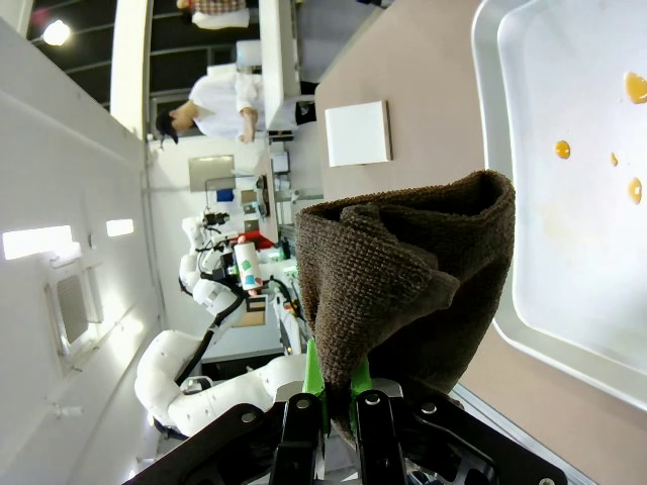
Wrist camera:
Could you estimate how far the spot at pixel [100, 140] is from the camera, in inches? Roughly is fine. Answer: 142 inches
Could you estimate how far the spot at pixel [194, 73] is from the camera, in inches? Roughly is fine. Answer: 227 inches
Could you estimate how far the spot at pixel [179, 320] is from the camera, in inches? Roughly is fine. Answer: 236 inches
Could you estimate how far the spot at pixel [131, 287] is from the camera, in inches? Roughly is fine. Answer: 172 inches
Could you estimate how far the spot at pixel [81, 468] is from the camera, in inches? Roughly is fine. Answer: 78 inches
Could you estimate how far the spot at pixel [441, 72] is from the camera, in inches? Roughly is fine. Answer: 17 inches
